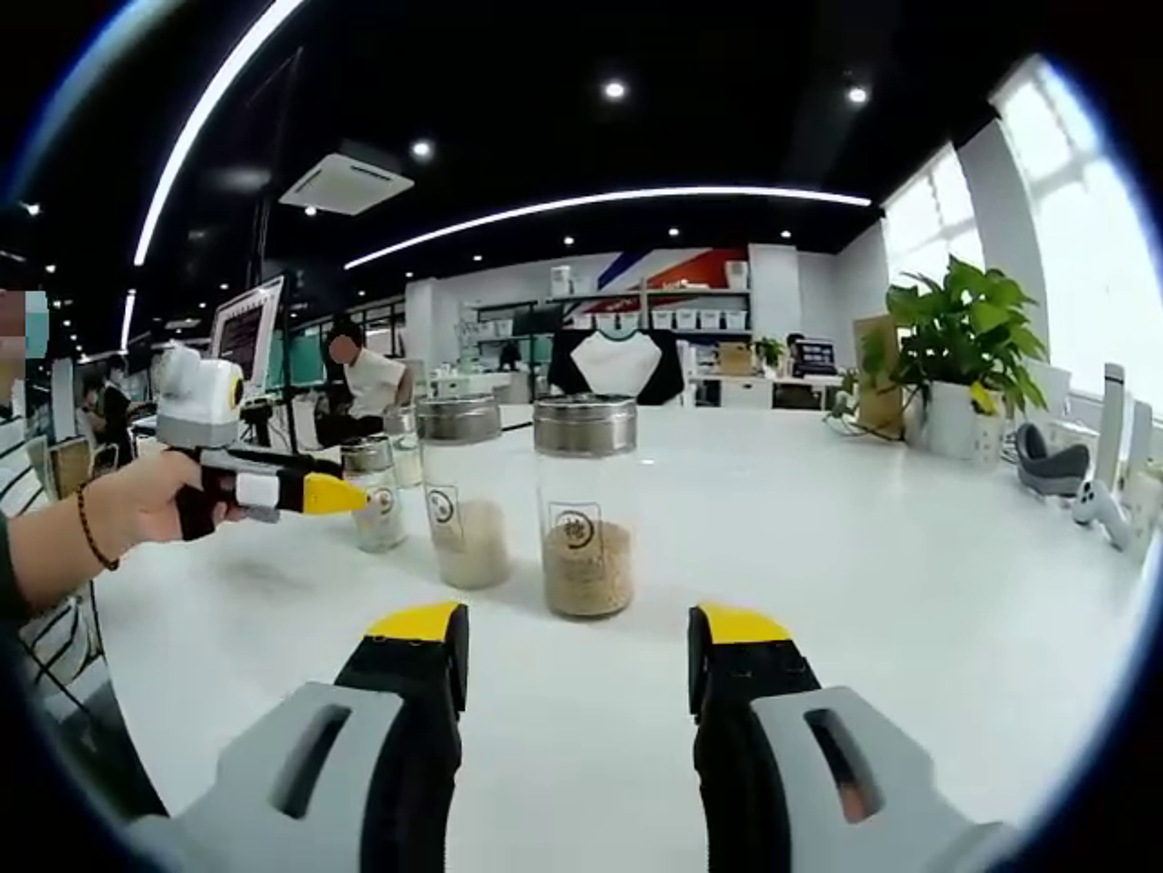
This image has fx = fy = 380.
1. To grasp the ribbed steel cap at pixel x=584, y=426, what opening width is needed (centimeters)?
approx. 2.8 cm
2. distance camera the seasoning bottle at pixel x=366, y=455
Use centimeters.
approx. 25.1 cm
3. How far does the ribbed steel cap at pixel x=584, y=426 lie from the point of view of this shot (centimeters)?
approx. 17.7 cm
